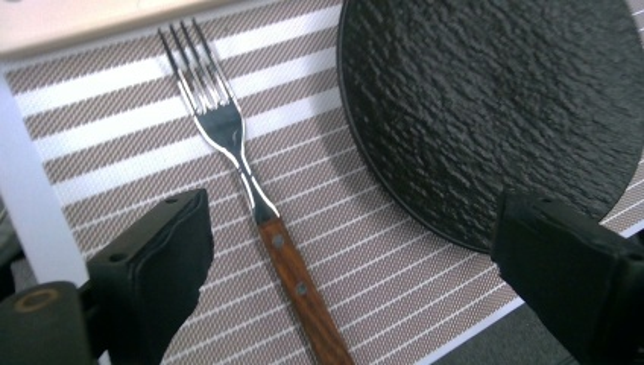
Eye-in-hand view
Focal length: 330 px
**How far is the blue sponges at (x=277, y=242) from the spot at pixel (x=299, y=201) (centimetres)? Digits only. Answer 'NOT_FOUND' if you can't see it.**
NOT_FOUND

**The spot at pixel (x=181, y=288) is it farther from camera than the spot at pixel (x=423, y=47)? Write 1 for yes and 0 for no.**
0

**Any wooden handle in view? Write 1 for yes and 0 for no.**
1

**distance camera the spot at pixel (x=201, y=58)
Measure in centimetres. Digits only.**
17.3

